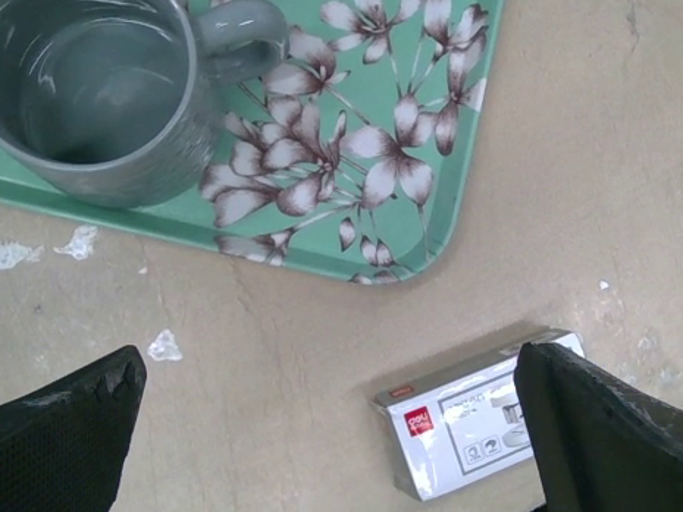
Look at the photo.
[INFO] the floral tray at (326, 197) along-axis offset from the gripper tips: 0.172 m
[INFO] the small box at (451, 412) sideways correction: 0.046 m to the right
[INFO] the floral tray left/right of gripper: left
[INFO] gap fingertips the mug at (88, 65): 0.250 m
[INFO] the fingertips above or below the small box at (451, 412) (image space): above
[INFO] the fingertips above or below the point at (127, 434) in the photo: above
